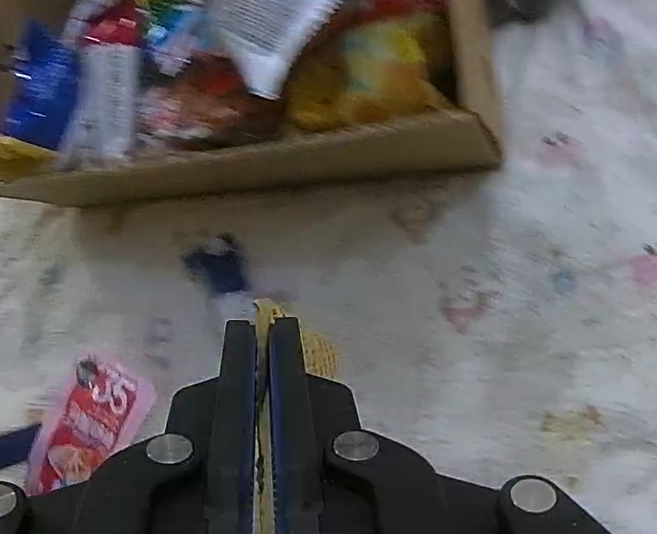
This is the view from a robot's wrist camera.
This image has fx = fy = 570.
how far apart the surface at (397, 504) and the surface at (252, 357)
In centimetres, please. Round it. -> 4 centimetres
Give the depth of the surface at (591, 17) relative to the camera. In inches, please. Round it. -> Approximately 10 inches.
